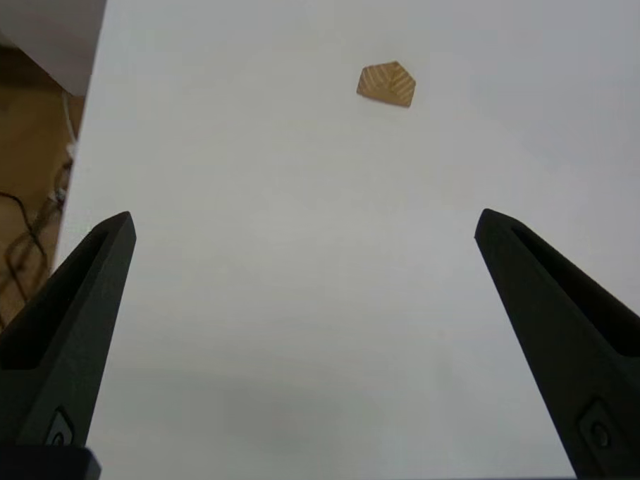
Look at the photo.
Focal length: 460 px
Question: What's your best estimate of how long the wedge located at (386, 84) is (cm)?
Answer: roughly 4.8 centimeters

Question: teleop here, will the wedge located at (386, 84) fit between the pads at 7 centimeters open? Answer yes or no.
Answer: yes

